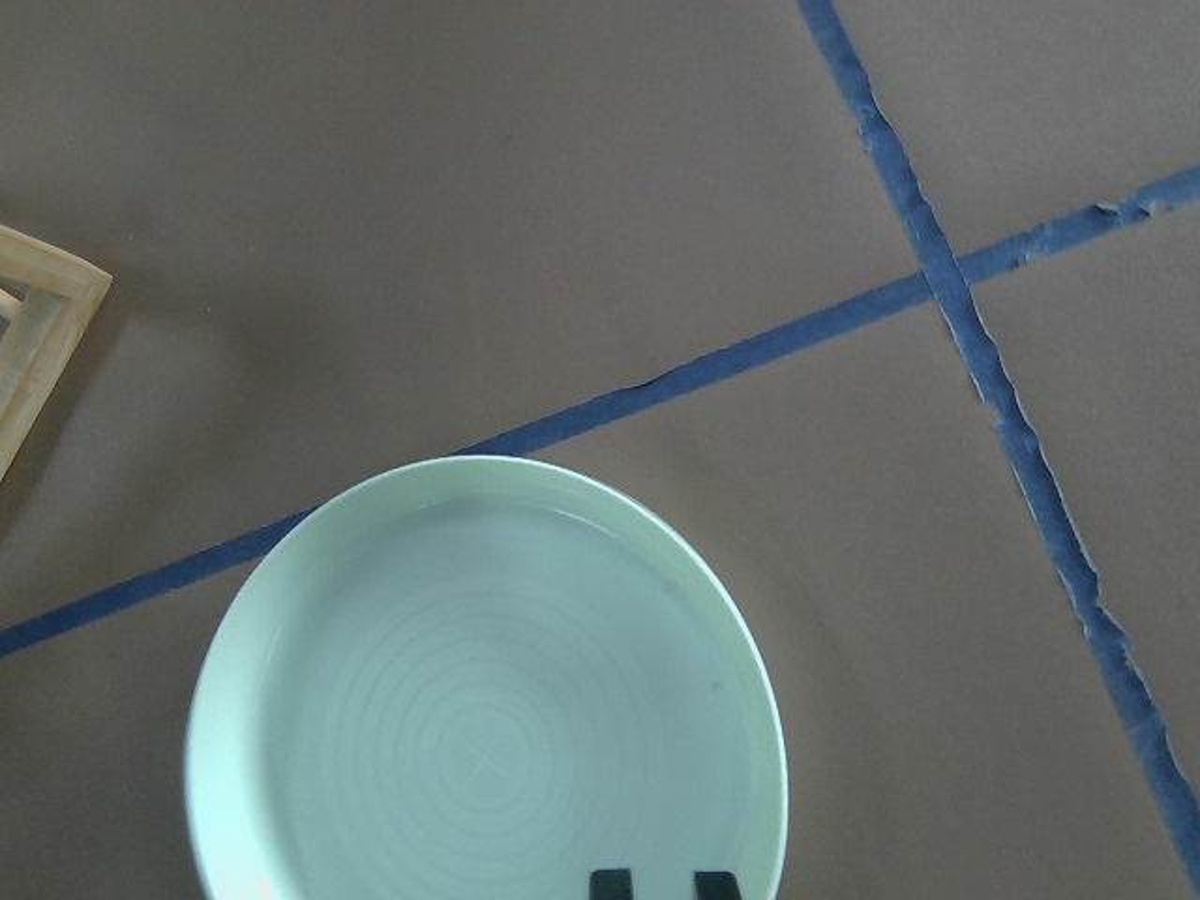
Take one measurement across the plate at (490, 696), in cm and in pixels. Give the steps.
Physical span ~ 18.1 cm
Edges: (199, 677), (767, 677)
Span in the image = 767 - 199 = 568 px
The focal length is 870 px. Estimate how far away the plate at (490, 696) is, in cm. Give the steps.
Depth = focal length * physical span / span in the image = 870 * 18.1 / 568 = 27.7 cm
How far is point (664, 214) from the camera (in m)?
0.290
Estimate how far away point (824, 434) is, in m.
0.266
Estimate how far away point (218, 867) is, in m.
0.273
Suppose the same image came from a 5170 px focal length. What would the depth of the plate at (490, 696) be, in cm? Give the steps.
Depth = focal length * physical span / span in the image = 5170 * 18.1 / 568 = 164.7 cm
